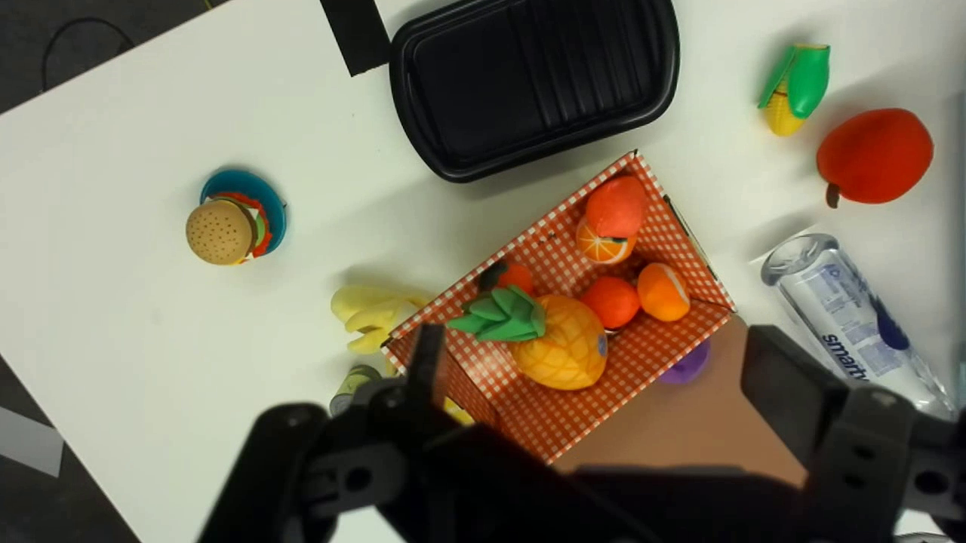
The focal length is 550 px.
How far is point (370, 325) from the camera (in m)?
0.57
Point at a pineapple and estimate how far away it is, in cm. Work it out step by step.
Location: (552, 329)
Edge pixels: (484, 294), (602, 369)
Size in the image = √((602 - 484)² + (369 - 294)²) = 140 px
Real size ≈ 12.7 cm
Distance from the camera = focal length × real size / size in the image = 550 × 12.7 / 140 = 49.9 cm
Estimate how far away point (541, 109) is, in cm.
53.1
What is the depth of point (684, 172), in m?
0.54
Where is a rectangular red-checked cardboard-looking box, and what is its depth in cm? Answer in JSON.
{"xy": [545, 417], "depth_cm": 53.4}
